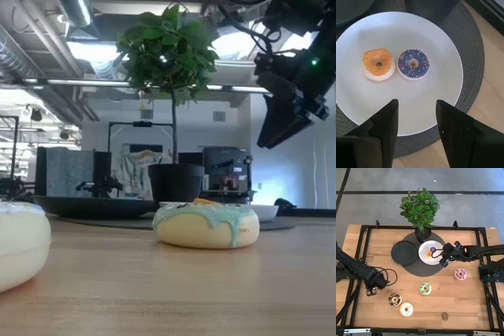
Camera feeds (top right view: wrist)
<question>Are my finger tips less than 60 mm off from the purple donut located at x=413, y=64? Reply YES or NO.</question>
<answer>NO</answer>
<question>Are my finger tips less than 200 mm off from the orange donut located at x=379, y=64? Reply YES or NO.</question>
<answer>YES</answer>
